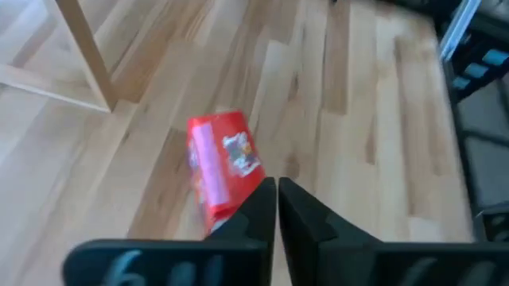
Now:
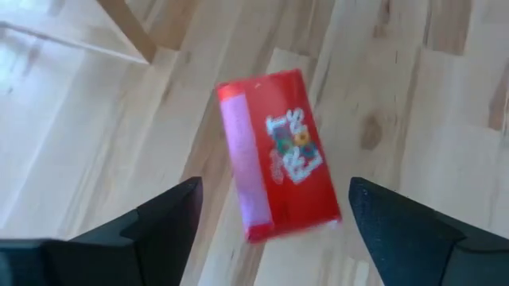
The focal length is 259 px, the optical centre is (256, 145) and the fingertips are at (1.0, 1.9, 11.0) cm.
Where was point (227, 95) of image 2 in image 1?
[196, 124]
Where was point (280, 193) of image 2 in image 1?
[234, 182]
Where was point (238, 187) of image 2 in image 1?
[206, 181]
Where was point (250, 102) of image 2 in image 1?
[213, 127]
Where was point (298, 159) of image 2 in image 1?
[245, 161]
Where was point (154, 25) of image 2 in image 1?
[118, 81]
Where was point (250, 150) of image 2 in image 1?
[213, 157]
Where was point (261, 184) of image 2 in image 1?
[222, 177]
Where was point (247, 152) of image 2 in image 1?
[211, 158]
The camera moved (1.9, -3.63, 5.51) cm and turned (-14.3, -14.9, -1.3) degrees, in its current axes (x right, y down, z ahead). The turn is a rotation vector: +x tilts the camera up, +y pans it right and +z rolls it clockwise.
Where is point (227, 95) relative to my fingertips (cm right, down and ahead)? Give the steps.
In image 1: (196, 124)
Lens distortion: small
Without the rotation = (196, 124) rotated by (14.3, 14.9, 1.3) degrees = (265, 57)
Parallax in x = 265 - 227 = 38 px
Pixels from centre = 265 - 256 = 9 px
Depth = (focal length * move right - pixels from centre * move ahead) / parallax = (259 * 1.9 - 9 * 5.51) / 38 = (492.1 - 49.59) / 38 = 442.51 / 38 = 11.6 cm
Right of the camera = (x - centre x) * depth / focal length = (227 - 256) * 11.6 / 259 = -1.3 cm
Down from the camera = (y - centre y) * depth / focal length = (95 - 145) * 11.6 / 259 = -2.2 cm
From the fingertips = (right, down, depth) - fingertips = (-1.3, -2.2, 11.6) - (1.0, 1.9, 11.0) = (-2.3, -4.1, 0.6) cm
Between the fingers? no
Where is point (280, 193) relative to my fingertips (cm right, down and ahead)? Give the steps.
In image 1: (234, 182)
Lens distortion: small
Without the rotation = (234, 182) rotated by (14.3, 14.9, 1.3) degrees = (302, 117)
Parallax in y = 117 - 193 = -76 px
Pixels from centre = 117 - 145 = -28 px
Depth = (focal length * move down - pixels from centre * move ahead) / parallax = (259 * (-3.63) - (-28) * 5.51) / (-76) = (-940.17 - (-154.28)) / (-76) = -785.89 / (-76) = 10.3 cm
Right of the camera = (x - centre x) * depth / focal length = (280 - 256) * 10.3 / 259 = 1.0 cm
Down from the camera = (y - centre y) * depth / focal length = (193 - 145) * 10.3 / 259 = 1.9 cm
From the fingertips = (right, down, depth) - fingertips = (1.0, 1.9, 10.3) - (1.0, 1.9, 11.0) = (0.0, 0.0, -0.7) cm
Between the fingers? yes
